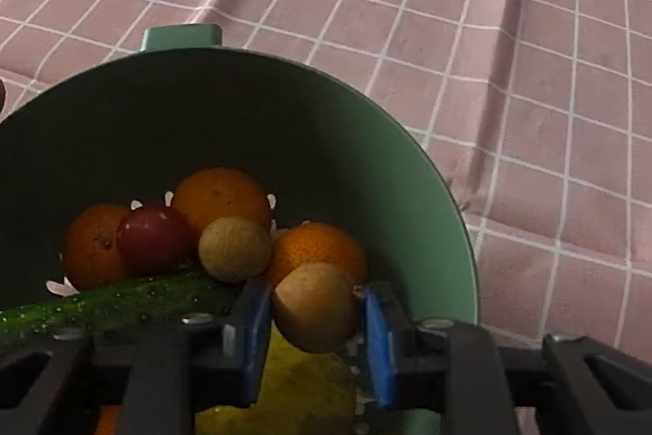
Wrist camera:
To bring the fruit @ column 312, row 305 toward the red tomato @ column 155, row 237, should the gripper drag it leftward in the image?
Yes

To help someone find the dark green cucumber, should I tell them to look right of the fruit @ column 312, row 305 in the image?
No

To look directly at the red tomato @ column 155, row 237, should a person sharing the camera's viewpoint turn right or left?
Left

